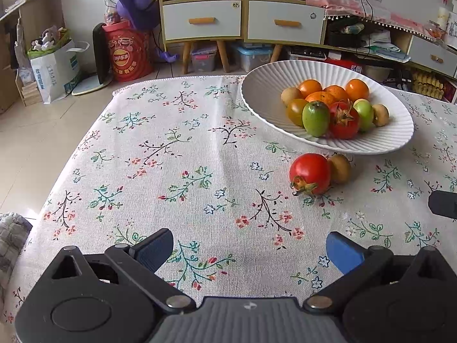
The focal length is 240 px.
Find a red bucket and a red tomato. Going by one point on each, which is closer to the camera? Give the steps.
Red bucket: pixel (127, 44), depth ≈ 96.8 cm
Red tomato: pixel (309, 172), depth ≈ 19.2 cm
Compare the depths: 19.2 < 96.8
Closer to the camera: red tomato
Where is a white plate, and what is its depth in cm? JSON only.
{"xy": [263, 85], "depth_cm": 28.4}
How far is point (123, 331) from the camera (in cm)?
4.3
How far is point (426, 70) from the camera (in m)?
1.06
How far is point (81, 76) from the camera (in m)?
1.13
